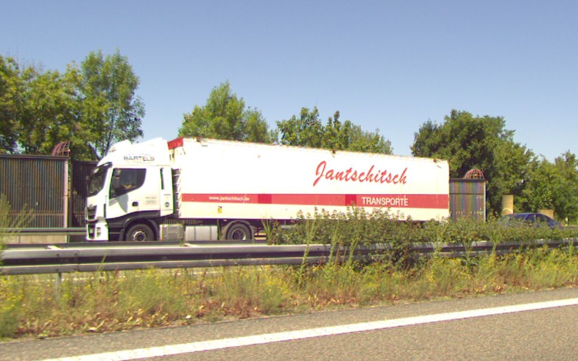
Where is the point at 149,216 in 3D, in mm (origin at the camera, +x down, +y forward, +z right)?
(1240, 19732, -4931)

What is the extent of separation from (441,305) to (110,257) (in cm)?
462

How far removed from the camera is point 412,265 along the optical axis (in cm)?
1003

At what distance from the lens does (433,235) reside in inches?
412

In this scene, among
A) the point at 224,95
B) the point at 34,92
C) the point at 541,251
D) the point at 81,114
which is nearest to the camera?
the point at 541,251

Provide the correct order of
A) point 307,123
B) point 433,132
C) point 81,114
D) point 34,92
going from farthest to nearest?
point 433,132
point 307,123
point 81,114
point 34,92

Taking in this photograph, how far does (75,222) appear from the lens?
27.3 meters

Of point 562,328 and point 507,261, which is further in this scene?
point 507,261

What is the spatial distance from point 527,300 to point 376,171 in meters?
17.0

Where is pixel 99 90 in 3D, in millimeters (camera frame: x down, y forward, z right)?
(-4609, 30141, -10166)

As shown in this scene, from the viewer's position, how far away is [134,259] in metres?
7.70

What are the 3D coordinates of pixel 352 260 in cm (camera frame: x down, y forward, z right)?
(130, 943, 107)

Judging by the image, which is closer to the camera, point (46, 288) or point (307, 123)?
point (46, 288)

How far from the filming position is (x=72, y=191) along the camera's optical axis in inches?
1073

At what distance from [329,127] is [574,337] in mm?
33336

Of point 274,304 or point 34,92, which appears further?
point 34,92

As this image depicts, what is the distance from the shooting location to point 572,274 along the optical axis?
10.8m

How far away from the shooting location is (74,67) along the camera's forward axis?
94.4 ft

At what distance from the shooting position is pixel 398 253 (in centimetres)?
992

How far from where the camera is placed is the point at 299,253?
9012mm

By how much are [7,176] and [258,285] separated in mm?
20710

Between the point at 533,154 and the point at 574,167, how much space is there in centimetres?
679

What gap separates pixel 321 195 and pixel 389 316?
16.5 metres
